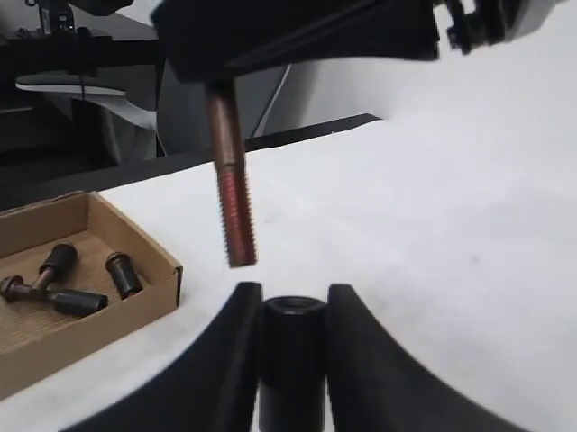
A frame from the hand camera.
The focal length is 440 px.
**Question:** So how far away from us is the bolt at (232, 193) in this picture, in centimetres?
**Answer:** Approx. 12.9 cm

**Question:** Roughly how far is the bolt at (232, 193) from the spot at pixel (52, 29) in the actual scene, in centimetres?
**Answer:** Approx. 121.6 cm

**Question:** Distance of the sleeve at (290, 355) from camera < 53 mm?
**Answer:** No

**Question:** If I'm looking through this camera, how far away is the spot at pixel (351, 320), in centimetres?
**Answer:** Approx. 9.4 cm

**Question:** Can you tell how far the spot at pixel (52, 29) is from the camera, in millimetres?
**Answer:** Approx. 1118 mm

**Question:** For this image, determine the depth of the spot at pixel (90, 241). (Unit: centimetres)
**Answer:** Approx. 43.2 cm

